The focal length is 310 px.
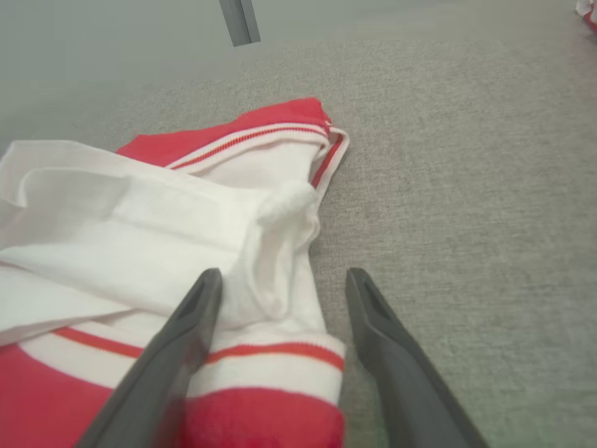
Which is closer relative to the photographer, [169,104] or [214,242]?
[214,242]

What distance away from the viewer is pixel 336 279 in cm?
10.5

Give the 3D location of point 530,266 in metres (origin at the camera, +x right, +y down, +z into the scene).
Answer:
(0.072, 0.013, 0.098)

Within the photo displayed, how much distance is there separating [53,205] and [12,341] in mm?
49

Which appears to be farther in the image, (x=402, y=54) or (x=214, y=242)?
(x=402, y=54)

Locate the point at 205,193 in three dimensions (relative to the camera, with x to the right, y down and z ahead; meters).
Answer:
(-0.034, -0.011, 0.112)

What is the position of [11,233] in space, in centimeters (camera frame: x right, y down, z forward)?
(-10.2, 0.3, 10.0)

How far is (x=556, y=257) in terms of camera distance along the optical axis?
3.89 inches

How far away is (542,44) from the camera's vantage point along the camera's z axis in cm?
18.9

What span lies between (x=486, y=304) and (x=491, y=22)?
22.0cm

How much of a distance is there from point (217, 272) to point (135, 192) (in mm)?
47

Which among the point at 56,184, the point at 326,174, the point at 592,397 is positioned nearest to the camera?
the point at 592,397

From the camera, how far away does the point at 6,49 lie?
619 mm

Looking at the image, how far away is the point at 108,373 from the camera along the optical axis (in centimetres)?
8.6

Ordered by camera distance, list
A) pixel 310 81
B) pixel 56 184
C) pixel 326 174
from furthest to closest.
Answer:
pixel 310 81
pixel 326 174
pixel 56 184

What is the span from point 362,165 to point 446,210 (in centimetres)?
4.0

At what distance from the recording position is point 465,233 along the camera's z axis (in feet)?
0.356

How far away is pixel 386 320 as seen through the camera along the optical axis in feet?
0.266

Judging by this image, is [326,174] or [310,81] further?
[310,81]

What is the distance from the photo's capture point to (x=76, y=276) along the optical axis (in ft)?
0.323

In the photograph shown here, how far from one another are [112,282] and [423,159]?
12.9cm

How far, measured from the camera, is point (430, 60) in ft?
0.647

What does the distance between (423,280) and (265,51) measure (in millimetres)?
244
